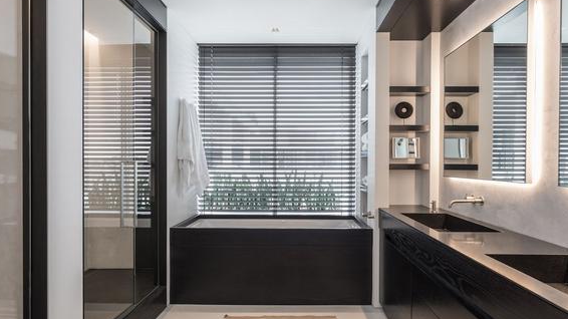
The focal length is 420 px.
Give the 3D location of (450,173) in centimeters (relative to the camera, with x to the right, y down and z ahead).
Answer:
(126, 10, 316)

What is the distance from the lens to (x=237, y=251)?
11.7ft

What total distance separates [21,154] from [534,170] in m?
2.43

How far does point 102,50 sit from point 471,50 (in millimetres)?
2342

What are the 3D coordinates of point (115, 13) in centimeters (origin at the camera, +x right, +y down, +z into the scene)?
(-103, -89, 257)

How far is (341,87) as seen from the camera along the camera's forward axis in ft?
14.4

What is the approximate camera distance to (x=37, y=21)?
5.95 ft

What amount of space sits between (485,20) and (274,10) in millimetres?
1597

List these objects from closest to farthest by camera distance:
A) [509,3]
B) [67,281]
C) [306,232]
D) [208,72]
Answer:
[67,281]
[509,3]
[306,232]
[208,72]

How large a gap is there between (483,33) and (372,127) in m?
1.13

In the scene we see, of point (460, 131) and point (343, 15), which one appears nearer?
point (460, 131)

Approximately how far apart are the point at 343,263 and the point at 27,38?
2782mm

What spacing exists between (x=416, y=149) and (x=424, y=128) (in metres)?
0.20

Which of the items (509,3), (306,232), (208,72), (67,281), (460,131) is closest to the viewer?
(67,281)

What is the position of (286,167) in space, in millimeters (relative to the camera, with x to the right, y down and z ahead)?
(27, 81, 4417)

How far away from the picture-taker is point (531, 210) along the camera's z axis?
216 cm

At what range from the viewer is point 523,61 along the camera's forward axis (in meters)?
2.24

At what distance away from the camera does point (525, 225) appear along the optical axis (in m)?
2.20

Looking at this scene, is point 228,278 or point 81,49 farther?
point 228,278

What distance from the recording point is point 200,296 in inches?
141

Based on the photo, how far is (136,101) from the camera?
2831 millimetres

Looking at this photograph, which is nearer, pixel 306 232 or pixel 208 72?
pixel 306 232

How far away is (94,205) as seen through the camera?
231 centimetres
